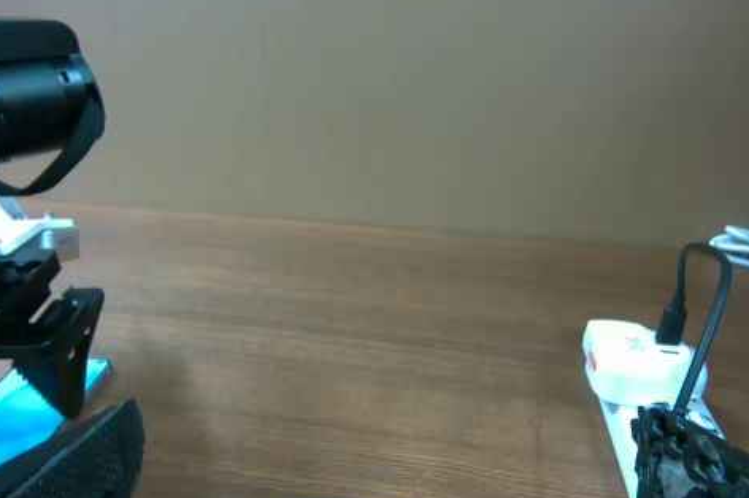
Prompt: I need to know whether the phone at (10, 421) is less than 800 millimeters from the hand's fingertips. True or false?
Response: true

